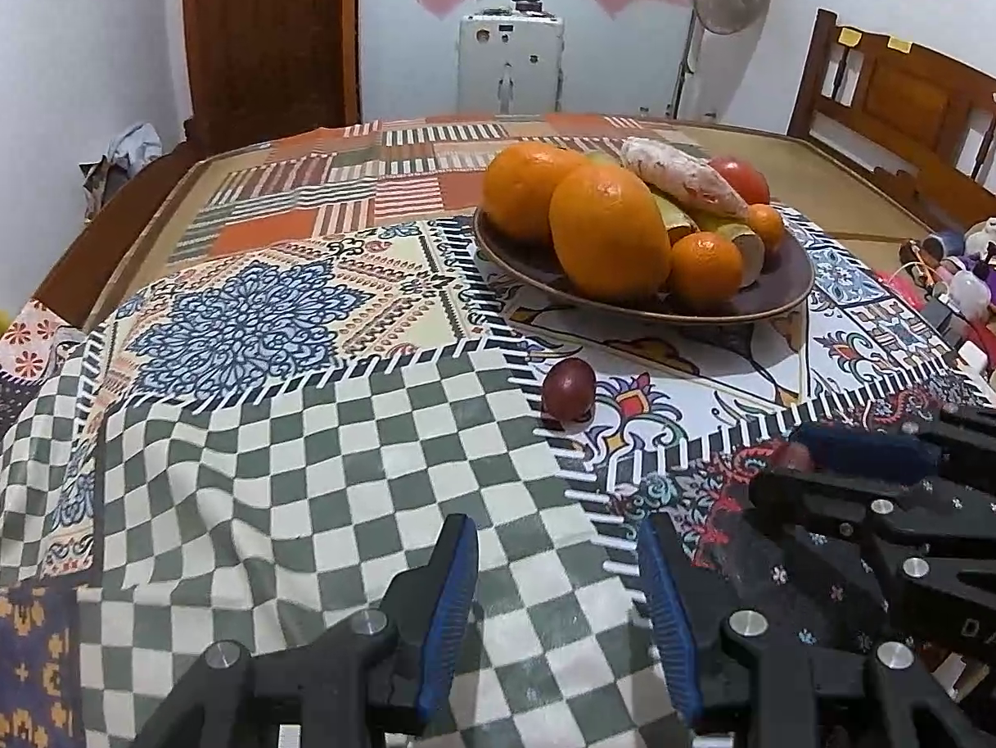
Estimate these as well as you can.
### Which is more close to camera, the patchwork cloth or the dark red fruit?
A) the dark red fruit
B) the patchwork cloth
A)

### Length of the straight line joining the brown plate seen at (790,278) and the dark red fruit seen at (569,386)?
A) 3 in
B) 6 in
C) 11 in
B)

